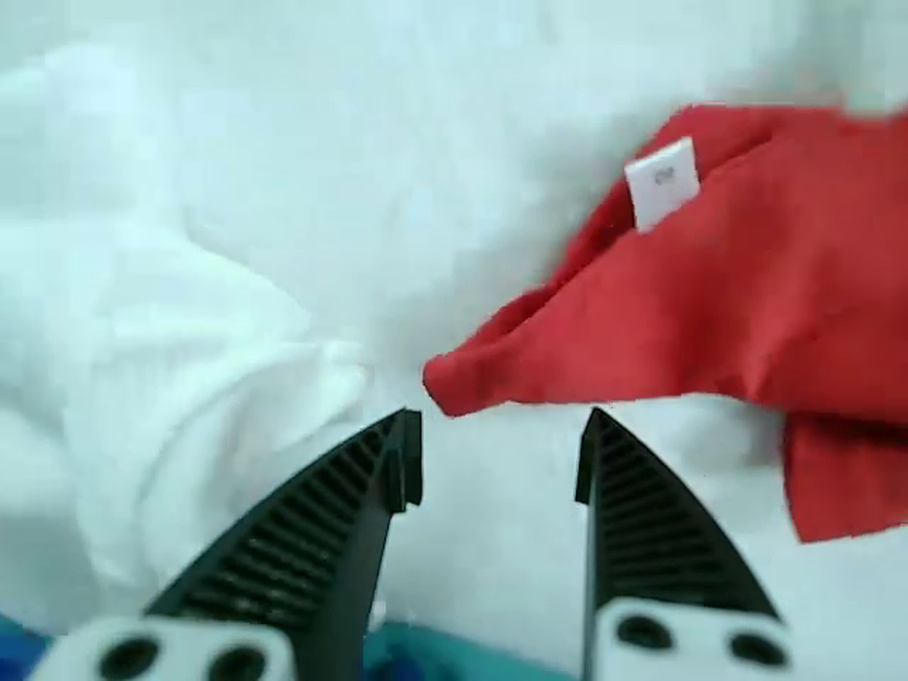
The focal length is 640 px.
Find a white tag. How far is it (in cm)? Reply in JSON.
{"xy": [661, 183], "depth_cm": 14.9}
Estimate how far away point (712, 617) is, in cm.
7.6
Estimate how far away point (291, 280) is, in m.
0.178
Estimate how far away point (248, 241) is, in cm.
17.5
